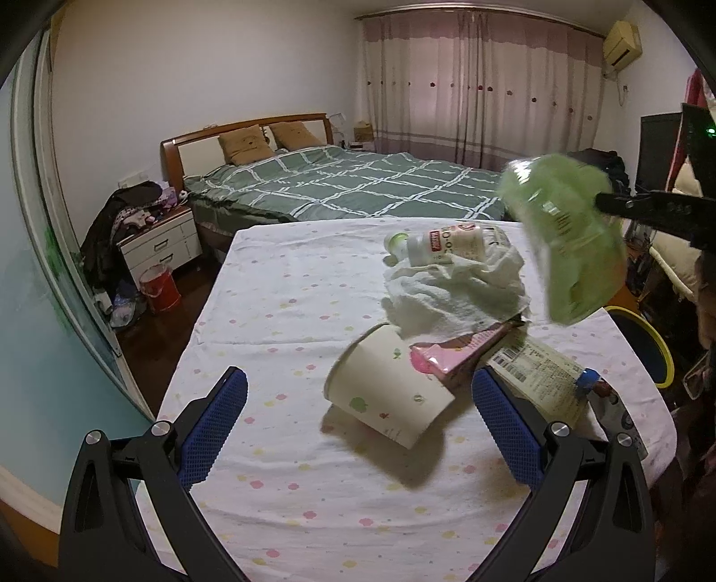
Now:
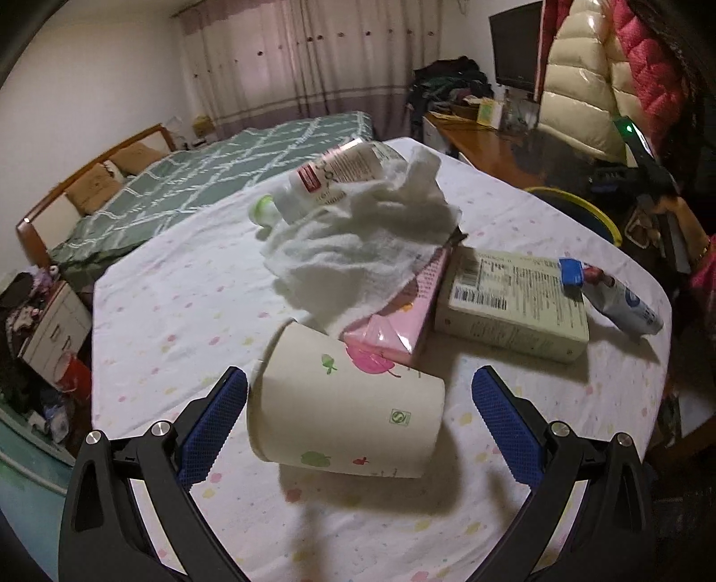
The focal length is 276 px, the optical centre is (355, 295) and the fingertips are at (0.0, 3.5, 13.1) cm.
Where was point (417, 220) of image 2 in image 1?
[492, 298]
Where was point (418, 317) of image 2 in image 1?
[461, 357]
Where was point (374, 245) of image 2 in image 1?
[456, 303]
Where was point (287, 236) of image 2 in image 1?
[407, 273]
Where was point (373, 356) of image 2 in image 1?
[423, 363]
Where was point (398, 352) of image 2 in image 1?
[438, 370]
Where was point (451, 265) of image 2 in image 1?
[504, 339]
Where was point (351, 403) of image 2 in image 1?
[398, 379]
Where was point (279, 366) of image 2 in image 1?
[371, 343]
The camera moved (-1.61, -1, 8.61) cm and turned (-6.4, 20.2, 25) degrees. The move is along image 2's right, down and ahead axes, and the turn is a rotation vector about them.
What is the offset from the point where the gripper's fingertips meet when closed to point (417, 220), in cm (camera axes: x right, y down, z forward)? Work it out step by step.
In image 1: (492, 298)
Lens distortion: too large to triangulate
Estimated depth ≈ 18.4 cm
Right of the camera ≈ 4.3 cm
Down from the camera ≈ -5.2 cm
From the fingertips = (right, down, depth) - fingertips = (4.3, -5.2, 18.4) - (0.0, 3.5, 13.1) = (4.3, -8.7, 5.3) cm
Is that point where the fingertips would close? no
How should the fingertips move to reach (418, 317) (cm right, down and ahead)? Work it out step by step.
In image 1: (461, 357)
Lens distortion: too large to triangulate
Estimated depth ≈ 14.7 cm
Right of the camera = (x - centre x) · depth / focal length = (418 - 355) · 14.7 / 276 = 3.4 cm
Down from the camera = (y - centre y) · depth / focal length = (317 - 295) · 14.7 / 276 = 1.2 cm
From the fingertips = (right, down, depth) - fingertips = (3.4, 1.2, 14.7) - (0.0, 3.5, 13.1) = (3.4, -2.3, 1.6) cm
Is that point where the fingertips would close? no
